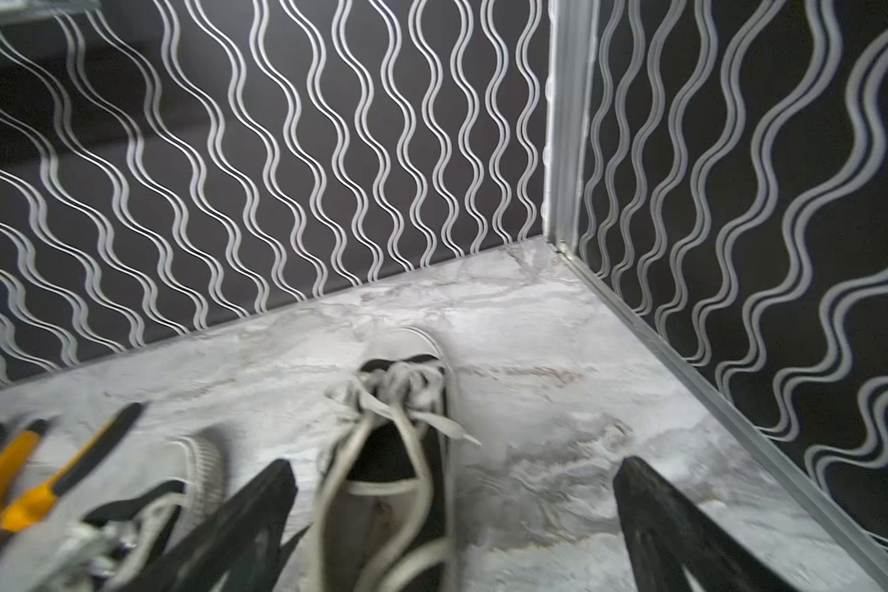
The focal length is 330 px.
- My fingers vs the shoe at (383, 531): how far apart, left to right?
- Around 44 mm to the left.
- Determine if the end effector, advanced 27 mm along its pointing direction, would still be short of the shoe at (383, 531). (Y/N)
- Y
- To point directly at the shoe at (383, 531), which way does the arm need to shift in the wrist camera view, upward or downward?
- The gripper should go down.
